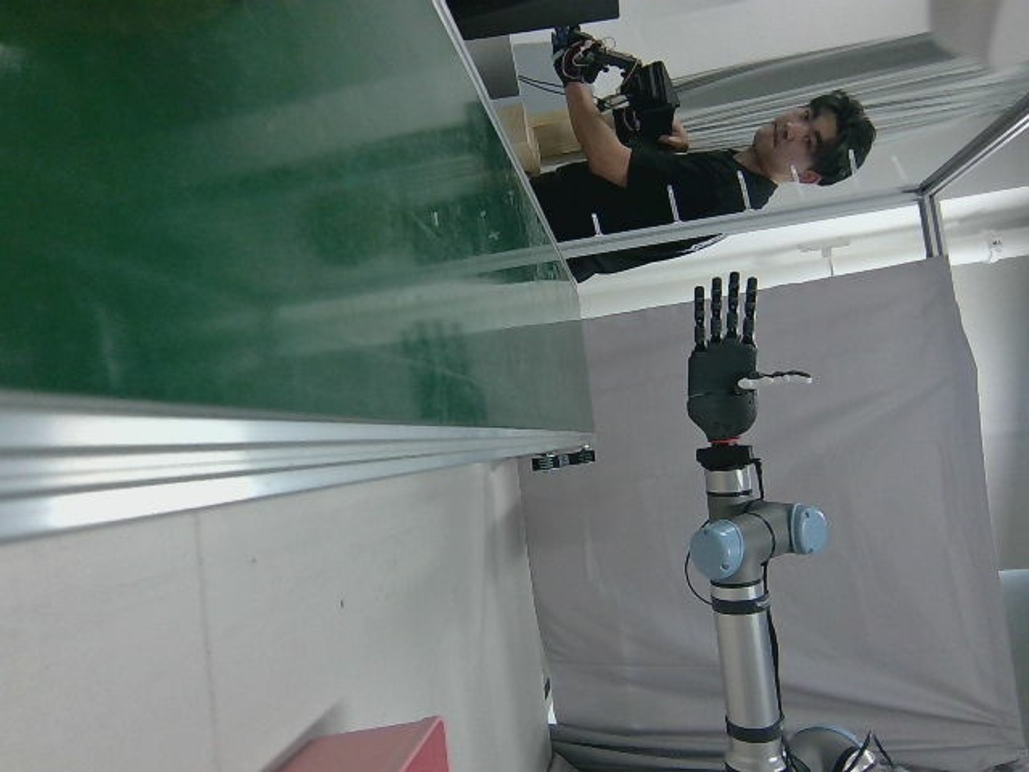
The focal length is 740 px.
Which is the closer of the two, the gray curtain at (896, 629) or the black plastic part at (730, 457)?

the black plastic part

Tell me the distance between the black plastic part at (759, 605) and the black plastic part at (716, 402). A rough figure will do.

32cm

